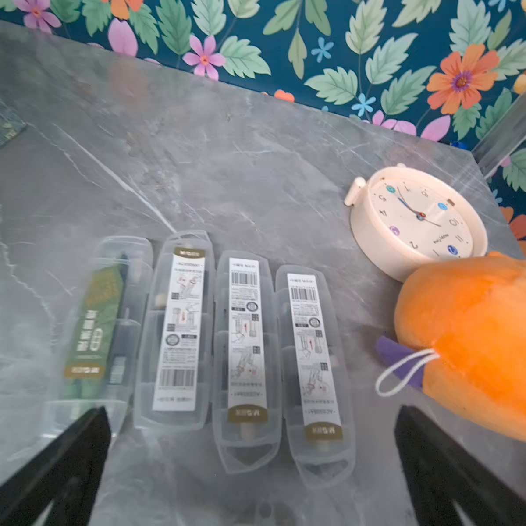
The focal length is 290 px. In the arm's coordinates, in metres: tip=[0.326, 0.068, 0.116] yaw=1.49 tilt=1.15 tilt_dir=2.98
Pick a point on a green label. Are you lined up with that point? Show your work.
Green label: at (98, 328)
Where the gripper would land if lowered straight down: (215, 465)
Error right in the image: about -0.083 m
Error up in the image: about 0.066 m
Image right, in the arm's axes = (cos(yaw), sin(yaw)) = (cos(1.49), sin(1.49)) = (0.081, 0.997)
Image up, in the arm's axes = (-sin(yaw), cos(yaw)) = (-0.997, 0.081)
Move = error right * image right + error up * image up = -0.083 * (0.081, 0.997) + 0.066 * (-0.997, 0.081) = (-0.073, -0.077) m
New position = tip + move = (0.326, 0.068) + (-0.073, -0.077) = (0.253, -0.009) m
Distance to move = sqrt((-0.073)^2 + (-0.077)^2) = 0.106 m
Lined up (within 0.02 m)? 0.106 >= 0.02, so no
